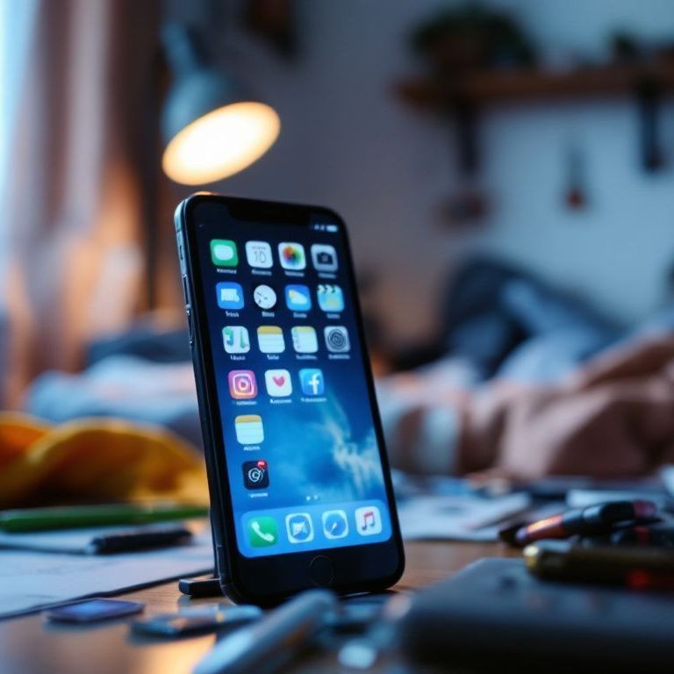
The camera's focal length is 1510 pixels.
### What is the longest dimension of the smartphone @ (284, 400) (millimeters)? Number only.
169

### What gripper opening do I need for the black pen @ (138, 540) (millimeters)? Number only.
10

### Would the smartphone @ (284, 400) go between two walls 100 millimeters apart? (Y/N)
Y

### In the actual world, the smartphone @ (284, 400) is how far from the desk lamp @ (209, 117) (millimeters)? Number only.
694

